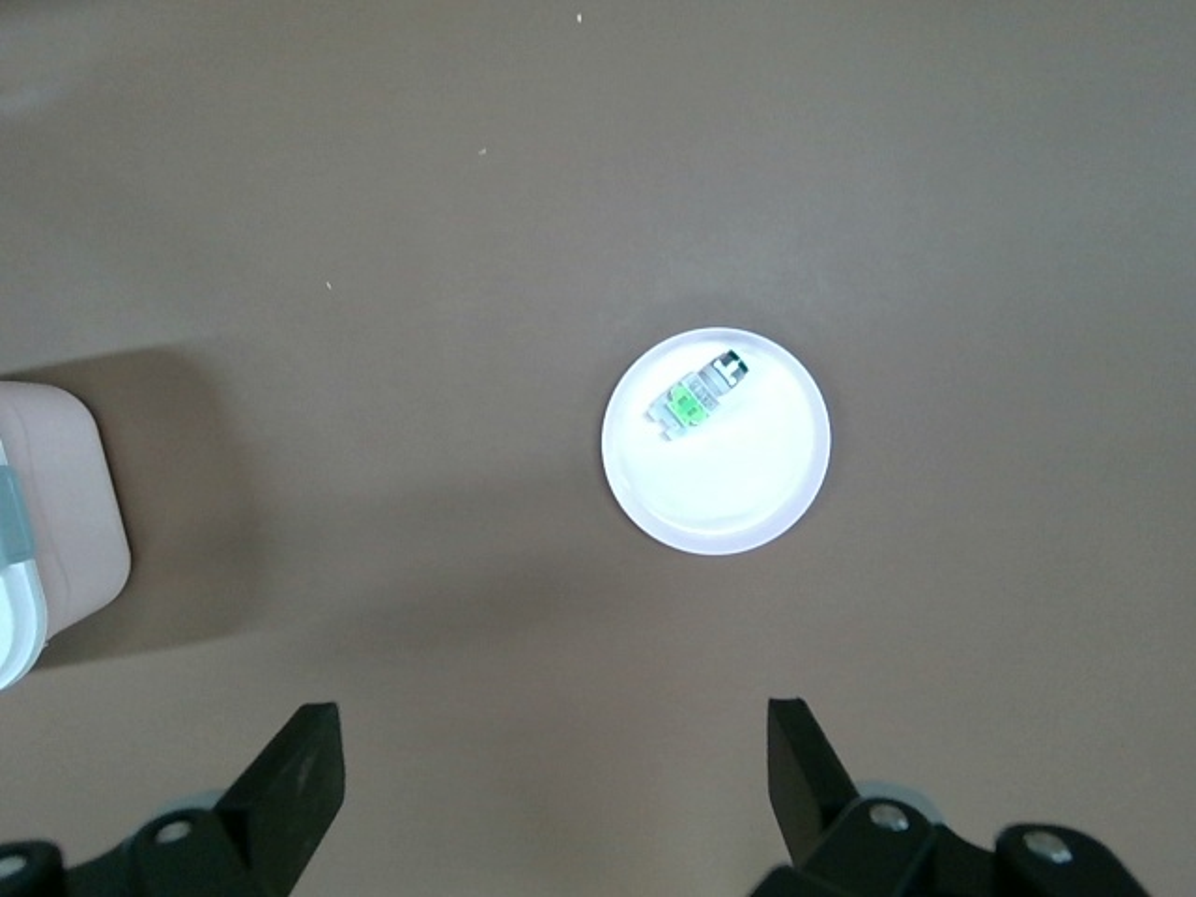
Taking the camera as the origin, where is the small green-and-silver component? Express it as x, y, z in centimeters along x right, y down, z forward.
(6.6, -3.8, 57.0)
